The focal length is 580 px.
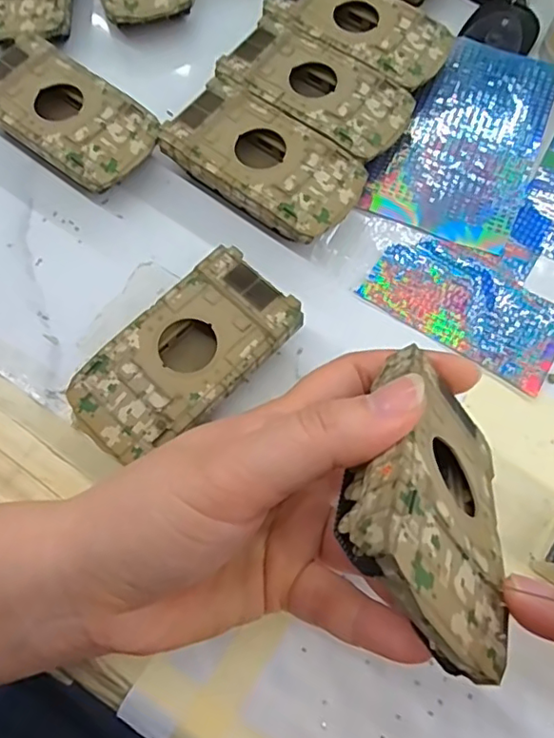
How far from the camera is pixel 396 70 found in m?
0.301

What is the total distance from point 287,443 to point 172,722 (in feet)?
0.443

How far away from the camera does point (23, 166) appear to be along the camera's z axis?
304 millimetres

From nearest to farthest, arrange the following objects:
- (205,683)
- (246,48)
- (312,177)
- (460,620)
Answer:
(460,620) → (205,683) → (312,177) → (246,48)

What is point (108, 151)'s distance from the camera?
0.283 meters

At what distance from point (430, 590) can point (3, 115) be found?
0.291 m

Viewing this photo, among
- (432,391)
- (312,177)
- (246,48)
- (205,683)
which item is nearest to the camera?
(432,391)

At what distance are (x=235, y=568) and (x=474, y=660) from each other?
8.4 centimetres

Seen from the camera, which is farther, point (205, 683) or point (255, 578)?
point (205, 683)

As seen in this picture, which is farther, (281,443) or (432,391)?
(432,391)

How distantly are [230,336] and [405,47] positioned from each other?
0.618 ft

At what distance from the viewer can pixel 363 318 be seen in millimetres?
274

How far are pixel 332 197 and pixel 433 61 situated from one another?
10.4cm

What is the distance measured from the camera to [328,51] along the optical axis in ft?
0.997

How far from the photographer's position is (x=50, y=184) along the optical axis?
0.301m

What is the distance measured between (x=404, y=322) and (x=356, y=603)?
14.2 cm

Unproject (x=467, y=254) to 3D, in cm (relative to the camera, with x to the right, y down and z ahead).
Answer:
(9.4, -5.6, 28.7)

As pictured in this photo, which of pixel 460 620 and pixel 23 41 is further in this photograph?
pixel 23 41

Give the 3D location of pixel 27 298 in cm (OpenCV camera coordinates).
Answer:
(-11.9, -3.4, 27.7)

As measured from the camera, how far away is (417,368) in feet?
0.617

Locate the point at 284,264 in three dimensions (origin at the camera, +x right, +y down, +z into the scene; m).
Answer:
(0.003, -0.050, 0.281)

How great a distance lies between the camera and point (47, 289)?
0.918ft

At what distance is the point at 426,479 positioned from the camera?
0.484 feet
